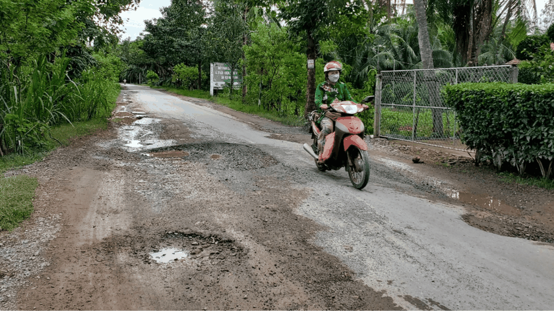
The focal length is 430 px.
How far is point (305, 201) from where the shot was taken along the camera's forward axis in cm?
541

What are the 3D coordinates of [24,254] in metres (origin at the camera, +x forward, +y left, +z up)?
(3.71, 2.17, -0.85)

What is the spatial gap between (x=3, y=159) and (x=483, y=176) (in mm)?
8114

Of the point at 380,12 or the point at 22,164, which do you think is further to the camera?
the point at 380,12

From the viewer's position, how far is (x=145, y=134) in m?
10.9

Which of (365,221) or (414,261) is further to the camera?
(365,221)

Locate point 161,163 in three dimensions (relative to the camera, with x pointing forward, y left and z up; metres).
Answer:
(7.48, 1.99, -0.14)

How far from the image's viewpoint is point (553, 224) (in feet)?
17.1

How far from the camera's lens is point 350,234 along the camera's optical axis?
436cm

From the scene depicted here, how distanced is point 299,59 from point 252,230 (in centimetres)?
1286

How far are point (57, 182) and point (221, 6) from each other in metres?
22.3

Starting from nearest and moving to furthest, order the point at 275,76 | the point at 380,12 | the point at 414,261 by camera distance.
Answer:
the point at 414,261
the point at 380,12
the point at 275,76

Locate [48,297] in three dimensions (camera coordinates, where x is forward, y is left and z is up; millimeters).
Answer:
(3000, 1584, -985)

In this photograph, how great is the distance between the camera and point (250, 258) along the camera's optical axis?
3.72m

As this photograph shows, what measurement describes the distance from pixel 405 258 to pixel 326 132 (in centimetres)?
320

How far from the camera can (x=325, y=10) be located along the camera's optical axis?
13.5 m

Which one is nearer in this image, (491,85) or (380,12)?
(491,85)

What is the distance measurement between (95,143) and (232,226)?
617cm

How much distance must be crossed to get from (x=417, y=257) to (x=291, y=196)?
2.10m

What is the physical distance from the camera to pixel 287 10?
47.6 ft

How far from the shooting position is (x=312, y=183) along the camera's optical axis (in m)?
6.38

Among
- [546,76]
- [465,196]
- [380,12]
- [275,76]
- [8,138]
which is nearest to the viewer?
[465,196]

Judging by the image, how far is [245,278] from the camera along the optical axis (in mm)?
3365
